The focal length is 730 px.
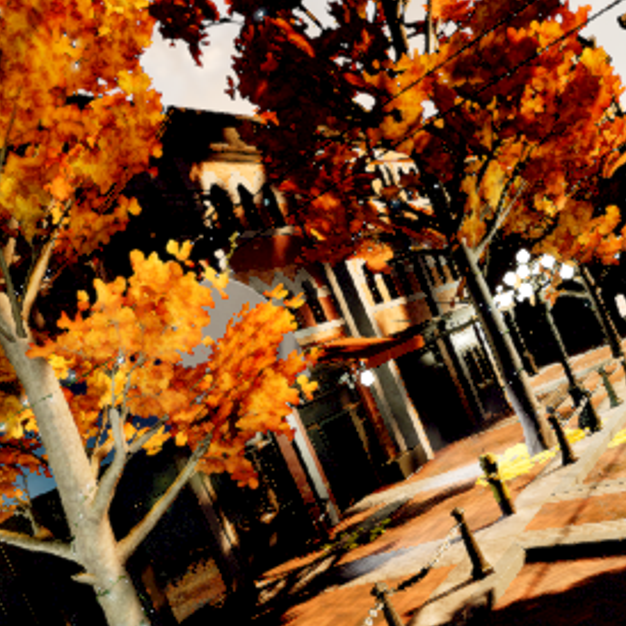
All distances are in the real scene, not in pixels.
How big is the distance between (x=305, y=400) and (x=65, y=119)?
11.2 m

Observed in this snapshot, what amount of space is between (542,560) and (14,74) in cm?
722

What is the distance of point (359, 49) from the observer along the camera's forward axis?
15.6 m

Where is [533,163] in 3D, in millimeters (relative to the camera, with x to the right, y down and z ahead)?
(3704, -2343, 13192)

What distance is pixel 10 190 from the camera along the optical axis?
17.7 ft

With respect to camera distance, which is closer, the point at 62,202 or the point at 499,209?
the point at 62,202

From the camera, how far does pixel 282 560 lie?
1380cm

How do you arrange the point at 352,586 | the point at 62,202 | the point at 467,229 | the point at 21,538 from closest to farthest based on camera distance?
the point at 21,538 < the point at 62,202 < the point at 352,586 < the point at 467,229

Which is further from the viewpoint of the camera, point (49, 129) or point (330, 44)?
point (330, 44)

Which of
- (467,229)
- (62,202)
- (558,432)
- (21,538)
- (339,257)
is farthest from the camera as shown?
(339,257)

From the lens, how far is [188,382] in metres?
5.36

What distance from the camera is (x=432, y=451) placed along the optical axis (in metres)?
19.7

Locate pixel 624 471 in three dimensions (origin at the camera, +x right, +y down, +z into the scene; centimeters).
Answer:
(466, 243, 1074)

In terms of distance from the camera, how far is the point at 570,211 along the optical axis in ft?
73.7

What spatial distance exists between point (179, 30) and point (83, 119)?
42.7ft

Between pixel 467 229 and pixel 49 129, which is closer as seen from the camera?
pixel 49 129

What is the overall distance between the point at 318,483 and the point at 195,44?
10.1 metres

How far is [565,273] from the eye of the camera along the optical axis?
14.4 metres

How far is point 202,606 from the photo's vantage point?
34.4ft

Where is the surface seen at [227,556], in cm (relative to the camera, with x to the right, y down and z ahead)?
(-139, 398, 1129)

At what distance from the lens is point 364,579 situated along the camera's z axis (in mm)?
10107

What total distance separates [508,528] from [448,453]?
8.86 metres

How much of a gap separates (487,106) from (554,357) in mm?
23828
